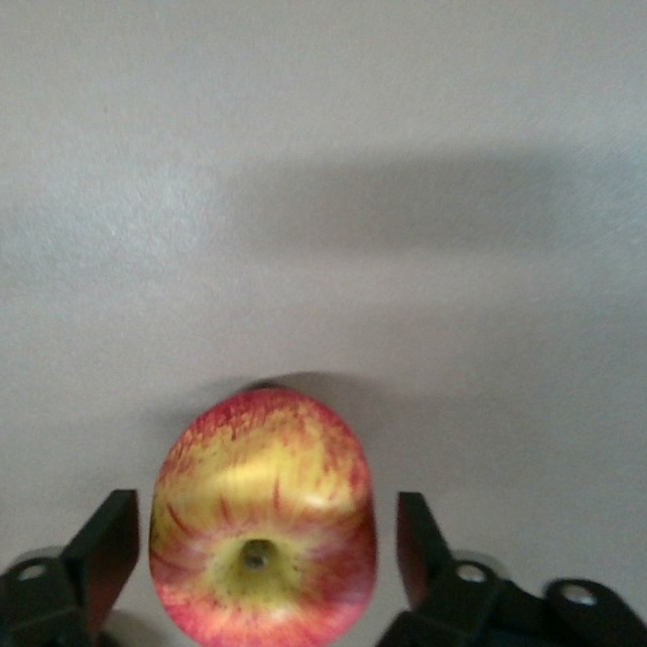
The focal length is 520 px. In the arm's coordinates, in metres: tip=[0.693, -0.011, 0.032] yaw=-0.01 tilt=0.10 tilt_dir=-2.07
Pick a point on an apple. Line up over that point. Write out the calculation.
Apple: at (263, 519)
Where the gripper would land: (266, 526)
Gap right in the picture ~ 0.003 m
Gap up in the picture ~ 0.018 m
Picture right, in the arm's axes = (cos(yaw), sin(yaw)) = (cos(-0.01), sin(-0.01)) = (1.000, -0.010)
Picture up, in the arm's axes = (-sin(yaw), cos(yaw)) = (0.010, 1.000)
Move = gap right * picture right + gap up * picture up = 0.003 * (1.000, -0.010) + 0.018 * (0.010, 1.000) = (0.003, 0.018) m
New position = tip + move = (0.693, -0.011) + (0.003, 0.018) = (0.696, 0.007) m
Distance to move = sqrt(0.003**2 + 0.018**2) = 0.018 m
Lined up already (within 0.02 m)? 0.018 < 0.02, so yes
